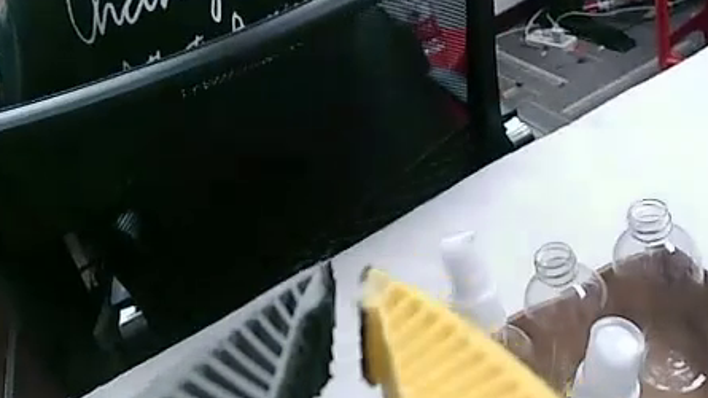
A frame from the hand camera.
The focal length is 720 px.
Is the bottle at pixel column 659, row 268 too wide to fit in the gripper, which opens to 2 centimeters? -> Yes.
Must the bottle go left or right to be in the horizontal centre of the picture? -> Left.
